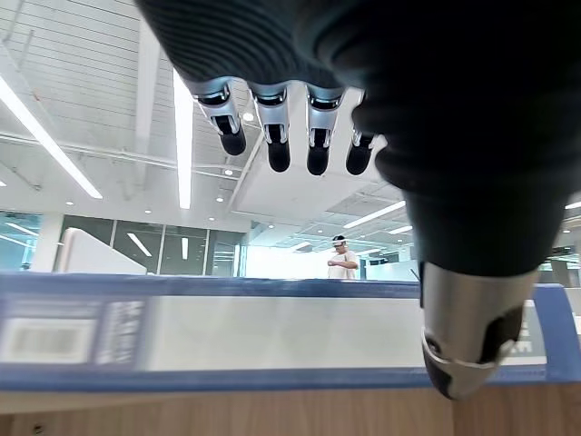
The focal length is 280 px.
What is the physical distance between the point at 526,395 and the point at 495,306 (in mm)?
69

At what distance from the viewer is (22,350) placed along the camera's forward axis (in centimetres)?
8.9

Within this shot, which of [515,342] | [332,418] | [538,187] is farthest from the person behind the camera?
[332,418]

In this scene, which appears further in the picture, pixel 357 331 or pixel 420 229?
pixel 357 331

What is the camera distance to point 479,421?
10.4 cm

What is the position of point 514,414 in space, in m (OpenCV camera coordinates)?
(0.082, 0.068, 0.106)

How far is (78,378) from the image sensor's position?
8.8 cm

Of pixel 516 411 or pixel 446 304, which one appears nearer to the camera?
pixel 446 304

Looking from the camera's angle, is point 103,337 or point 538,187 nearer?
point 538,187

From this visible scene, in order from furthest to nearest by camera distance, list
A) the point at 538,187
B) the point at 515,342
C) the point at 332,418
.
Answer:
the point at 332,418 → the point at 515,342 → the point at 538,187

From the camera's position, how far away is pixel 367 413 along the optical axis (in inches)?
3.90

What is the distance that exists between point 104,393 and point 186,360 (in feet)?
0.082

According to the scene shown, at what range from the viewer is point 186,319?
97mm

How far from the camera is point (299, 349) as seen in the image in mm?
99

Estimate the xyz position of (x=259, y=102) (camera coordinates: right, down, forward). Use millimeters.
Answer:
(-18, -63, 138)

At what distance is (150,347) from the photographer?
93mm

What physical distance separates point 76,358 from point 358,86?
0.112m

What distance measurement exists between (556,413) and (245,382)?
4.70 inches

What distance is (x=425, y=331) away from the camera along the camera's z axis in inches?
3.44

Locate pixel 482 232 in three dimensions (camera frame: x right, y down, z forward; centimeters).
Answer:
(4.0, 0.0, 6.1)

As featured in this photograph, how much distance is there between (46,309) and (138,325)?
3.0 centimetres

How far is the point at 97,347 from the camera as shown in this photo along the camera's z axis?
0.299 ft

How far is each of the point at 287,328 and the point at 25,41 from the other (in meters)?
2.662
